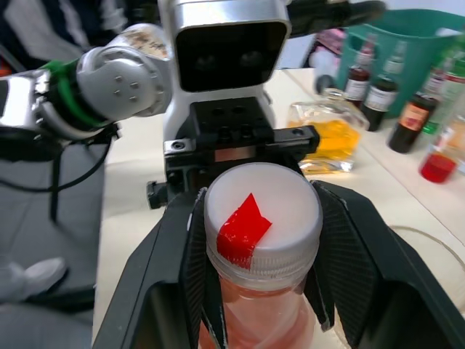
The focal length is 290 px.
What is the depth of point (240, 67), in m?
0.12
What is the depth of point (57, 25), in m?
0.89
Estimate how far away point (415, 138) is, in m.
0.44
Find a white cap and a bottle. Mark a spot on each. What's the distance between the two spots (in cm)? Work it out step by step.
White cap: at (281, 259), depth ≈ 7.4 cm
Bottle: at (383, 90), depth ≈ 45.2 cm
Difference in the image plane ≈ 27.3 cm
Depth difference = 45.2 - 7.4 = 37.8 cm
Straight-line distance = √(difference in the image plane² + depth difference²) = √(27.3² + 37.8²) = 46.6 cm
